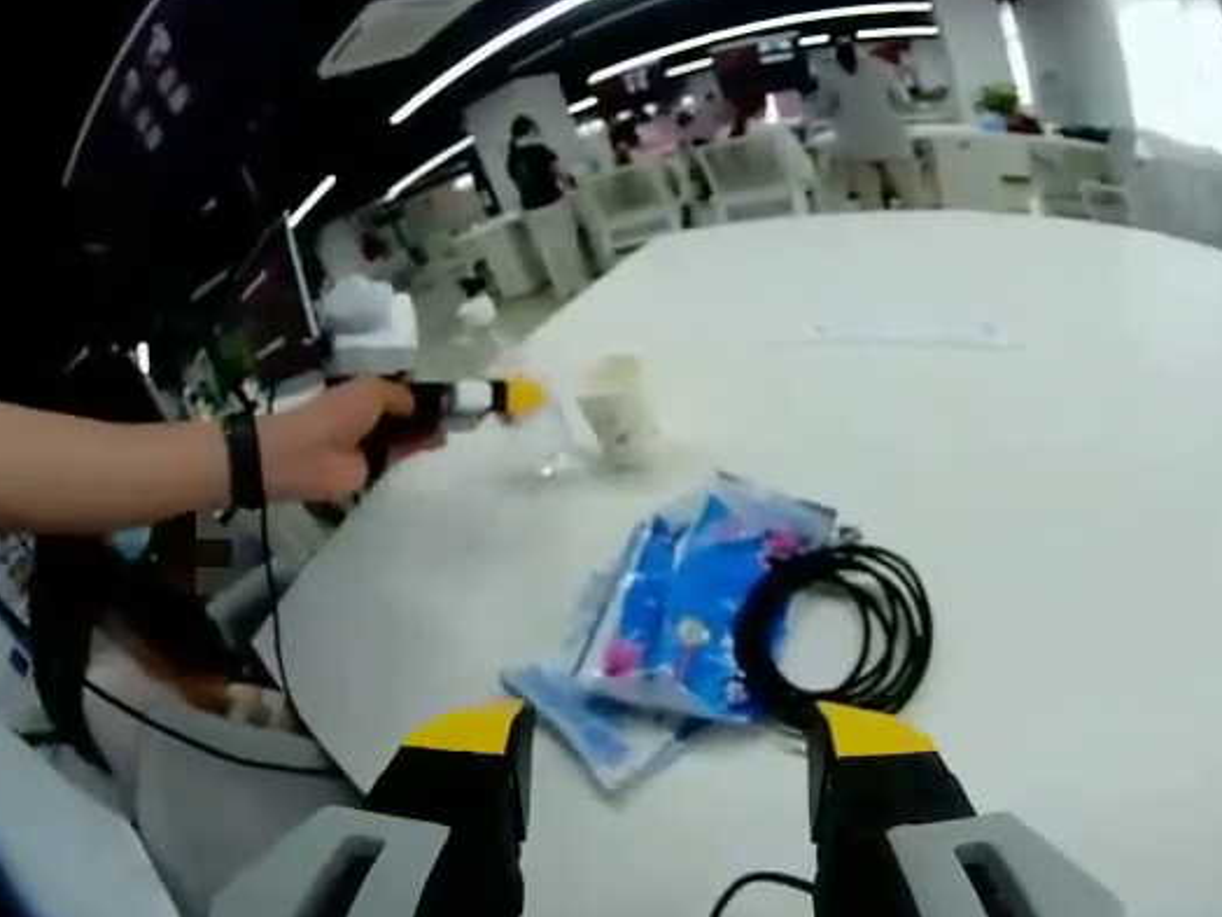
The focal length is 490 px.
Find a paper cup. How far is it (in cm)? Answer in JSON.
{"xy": [616, 404], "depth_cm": 38.8}
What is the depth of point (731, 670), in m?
0.250
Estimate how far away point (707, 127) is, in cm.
261.4
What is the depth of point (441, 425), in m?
0.358
